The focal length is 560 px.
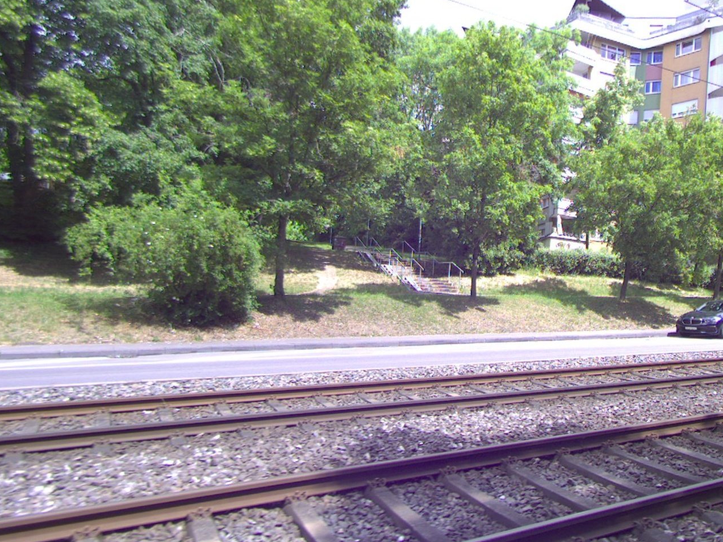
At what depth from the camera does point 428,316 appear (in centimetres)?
1899

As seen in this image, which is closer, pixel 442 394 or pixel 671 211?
pixel 442 394

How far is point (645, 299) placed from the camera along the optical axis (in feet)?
84.0

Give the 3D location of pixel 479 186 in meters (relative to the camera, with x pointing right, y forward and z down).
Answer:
(4.27, 19.85, -2.93)

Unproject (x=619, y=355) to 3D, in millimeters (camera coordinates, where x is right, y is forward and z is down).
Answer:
(5571, 11428, 1756)

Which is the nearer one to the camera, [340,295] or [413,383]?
[413,383]

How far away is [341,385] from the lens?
322 inches

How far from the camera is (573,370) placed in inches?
393

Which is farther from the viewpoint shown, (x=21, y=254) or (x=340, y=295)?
(x=21, y=254)

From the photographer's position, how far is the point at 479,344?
14734mm

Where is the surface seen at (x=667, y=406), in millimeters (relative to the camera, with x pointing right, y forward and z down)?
(4097, 6988, 1744)

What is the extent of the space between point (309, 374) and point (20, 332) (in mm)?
8825

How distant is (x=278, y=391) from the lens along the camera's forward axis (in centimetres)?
784

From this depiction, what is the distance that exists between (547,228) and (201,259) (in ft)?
132

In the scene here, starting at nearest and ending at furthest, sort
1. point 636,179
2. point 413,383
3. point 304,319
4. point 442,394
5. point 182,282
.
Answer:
point 442,394 → point 413,383 → point 182,282 → point 304,319 → point 636,179

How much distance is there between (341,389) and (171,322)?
876cm

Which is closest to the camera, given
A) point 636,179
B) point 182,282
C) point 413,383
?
point 413,383

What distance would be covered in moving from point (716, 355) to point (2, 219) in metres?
27.7

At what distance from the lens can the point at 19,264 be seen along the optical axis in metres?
22.1

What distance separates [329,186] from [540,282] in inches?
657

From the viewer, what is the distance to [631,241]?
2438cm

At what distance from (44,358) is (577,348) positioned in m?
11.6

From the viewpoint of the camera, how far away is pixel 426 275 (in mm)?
28482
